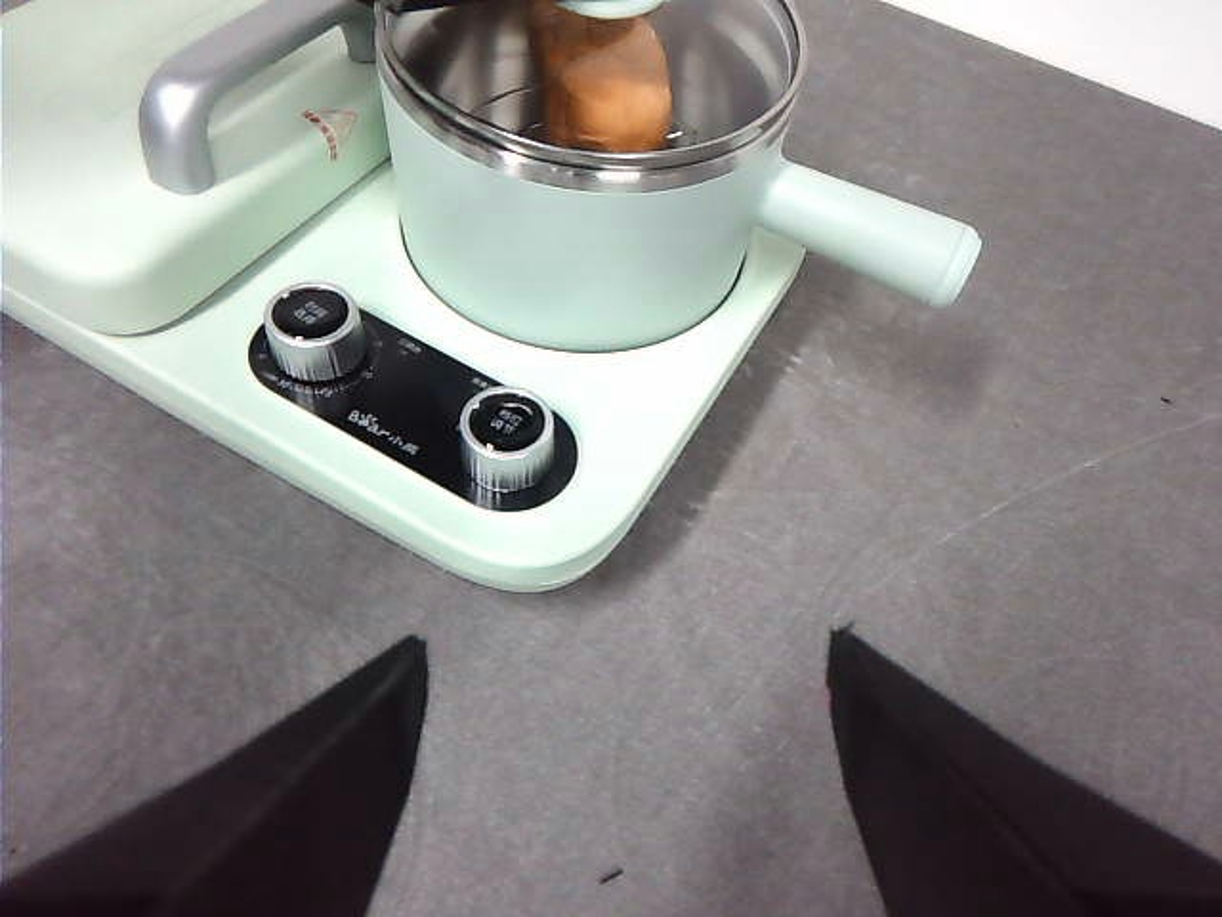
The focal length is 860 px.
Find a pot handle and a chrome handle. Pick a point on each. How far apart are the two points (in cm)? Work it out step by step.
Pot handle: pixel (913, 249), depth ≈ 31.2 cm
Chrome handle: pixel (184, 90), depth ≈ 29.9 cm
Difference in the image plane ≈ 26.2 cm
Depth difference = 31.2 - 29.9 = 1.3 cm
Straight-line distance = √(difference in the image plane² + depth difference²) = √(26.2² + 1.3²) = 26.2 cm
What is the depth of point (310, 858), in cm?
8.6
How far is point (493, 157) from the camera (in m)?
0.279
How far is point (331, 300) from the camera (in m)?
0.317
